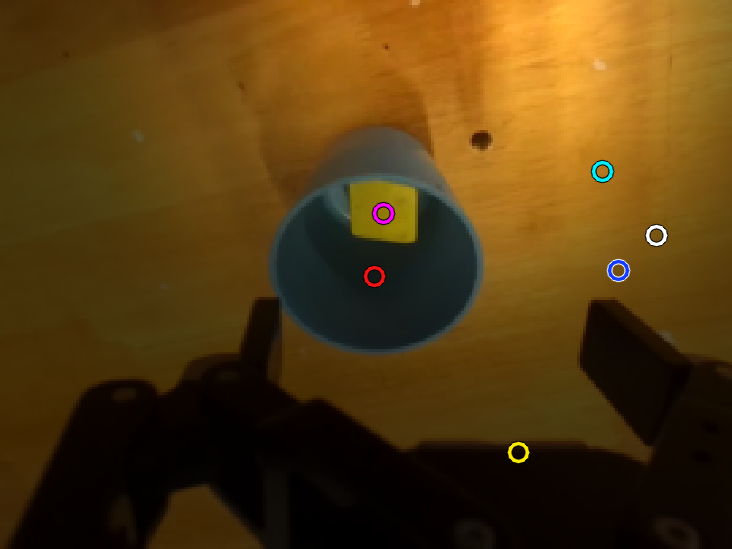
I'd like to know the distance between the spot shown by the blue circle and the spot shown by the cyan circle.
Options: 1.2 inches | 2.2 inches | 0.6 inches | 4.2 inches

2.2 inches

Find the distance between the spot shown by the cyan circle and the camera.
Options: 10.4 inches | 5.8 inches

10.4 inches

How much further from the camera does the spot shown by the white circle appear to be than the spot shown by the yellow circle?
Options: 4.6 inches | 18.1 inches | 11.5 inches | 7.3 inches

7.3 inches

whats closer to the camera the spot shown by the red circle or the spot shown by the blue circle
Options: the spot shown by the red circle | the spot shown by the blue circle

the spot shown by the red circle

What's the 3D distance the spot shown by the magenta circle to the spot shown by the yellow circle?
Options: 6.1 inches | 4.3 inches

6.1 inches

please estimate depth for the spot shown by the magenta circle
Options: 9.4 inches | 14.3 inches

9.4 inches

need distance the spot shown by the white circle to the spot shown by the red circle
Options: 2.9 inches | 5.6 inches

5.6 inches

